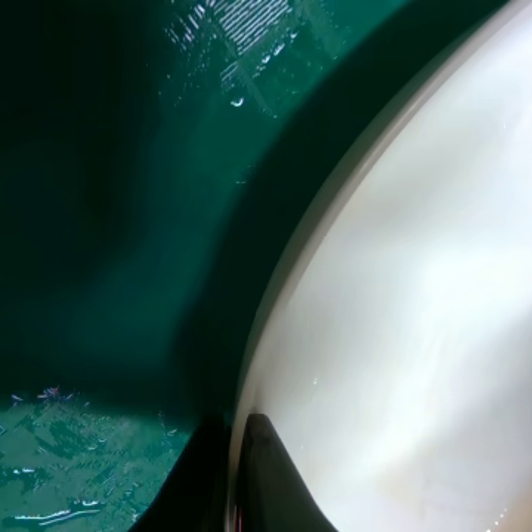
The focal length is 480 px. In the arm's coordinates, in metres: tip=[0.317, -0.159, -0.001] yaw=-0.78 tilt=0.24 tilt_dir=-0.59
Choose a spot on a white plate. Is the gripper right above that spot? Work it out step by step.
White plate: pixel (436, 382)
Where the gripper would land: (225, 422)
Offset right in the picture ≈ 0.049 m
Offset up in the picture ≈ 0.002 m
Picture right, in the arm's axes = (cos(yaw), sin(yaw)) = (cos(-0.78), sin(-0.78)) = (0.711, -0.703)
Picture up, in the arm's axes = (-sin(yaw), cos(yaw)) = (0.703, 0.711)
Move = offset right × picture right + offset up × picture up = 0.049 × (0.711, -0.703) + 0.002 × (0.703, 0.711) = (0.036, -0.033) m
Goal = tip + move = (0.317, -0.159) + (0.036, -0.033) = (0.353, -0.192) m
Distance to move = √(0.036² + (-0.033)²) = 0.049 m
Lined up (within 0.02 m)? 0.049 ≥ 0.02, so no
